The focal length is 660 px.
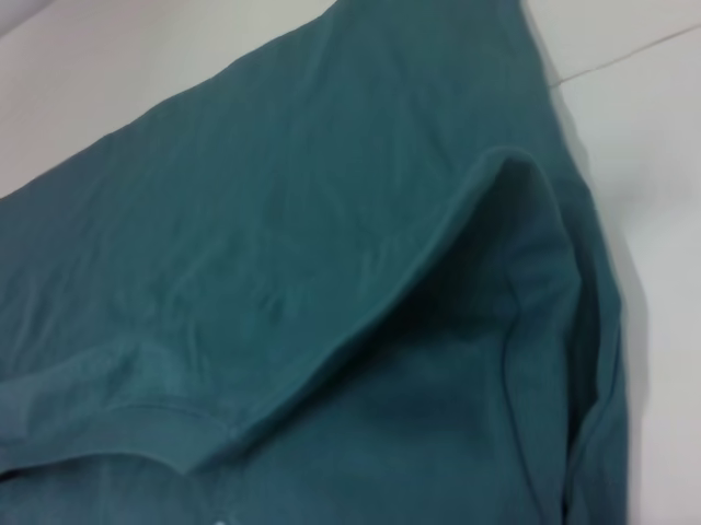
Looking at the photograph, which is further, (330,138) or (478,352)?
(330,138)

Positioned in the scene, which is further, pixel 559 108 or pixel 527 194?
pixel 559 108

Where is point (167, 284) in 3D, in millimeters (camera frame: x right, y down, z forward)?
(-117, 12, 411)

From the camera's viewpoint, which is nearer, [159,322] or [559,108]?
[559,108]

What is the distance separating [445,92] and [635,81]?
10.4cm

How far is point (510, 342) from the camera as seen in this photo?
26.0 centimetres

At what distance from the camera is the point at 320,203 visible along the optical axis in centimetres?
37.7

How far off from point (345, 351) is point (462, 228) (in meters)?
0.07

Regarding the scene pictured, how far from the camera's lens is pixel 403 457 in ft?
0.83

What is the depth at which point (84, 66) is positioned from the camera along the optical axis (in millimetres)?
729

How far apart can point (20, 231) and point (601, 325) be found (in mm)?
501

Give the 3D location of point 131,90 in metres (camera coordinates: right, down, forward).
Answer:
(-0.209, -0.163, 0.623)

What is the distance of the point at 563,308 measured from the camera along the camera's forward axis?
254mm

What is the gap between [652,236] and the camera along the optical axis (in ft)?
0.85

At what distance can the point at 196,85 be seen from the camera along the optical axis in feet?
1.82

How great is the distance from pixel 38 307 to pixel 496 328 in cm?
35.3

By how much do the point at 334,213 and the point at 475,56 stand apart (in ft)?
0.40

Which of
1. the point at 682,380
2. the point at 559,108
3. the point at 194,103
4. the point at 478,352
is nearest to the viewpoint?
the point at 682,380

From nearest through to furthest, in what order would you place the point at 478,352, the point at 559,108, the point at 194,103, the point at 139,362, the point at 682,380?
the point at 682,380 < the point at 478,352 < the point at 559,108 < the point at 139,362 < the point at 194,103

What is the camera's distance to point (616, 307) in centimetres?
24.7

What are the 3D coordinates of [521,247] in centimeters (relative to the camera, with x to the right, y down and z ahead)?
(6.9, -0.7, 27.6)

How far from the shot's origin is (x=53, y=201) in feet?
1.87

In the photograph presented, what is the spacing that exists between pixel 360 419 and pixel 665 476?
114 mm
